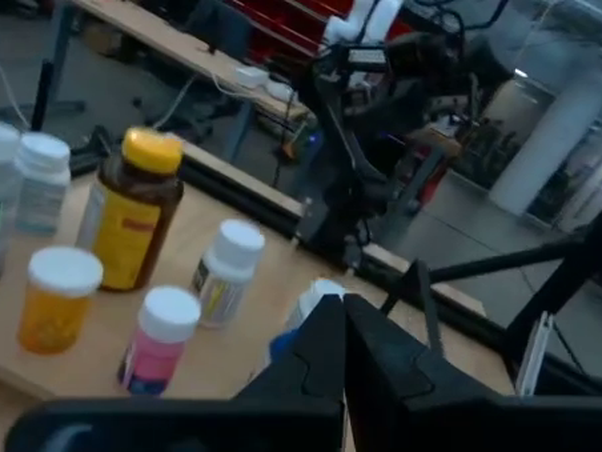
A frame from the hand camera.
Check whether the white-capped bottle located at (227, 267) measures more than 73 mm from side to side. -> No.
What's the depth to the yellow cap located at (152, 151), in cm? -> Somewhere near 34.8 cm.
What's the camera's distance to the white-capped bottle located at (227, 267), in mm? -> Maybe 376 mm.
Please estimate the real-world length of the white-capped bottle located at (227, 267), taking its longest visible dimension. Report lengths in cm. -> I'd guess 10.3 cm.
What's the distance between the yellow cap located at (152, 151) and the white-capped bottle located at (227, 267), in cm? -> ~11.4 cm
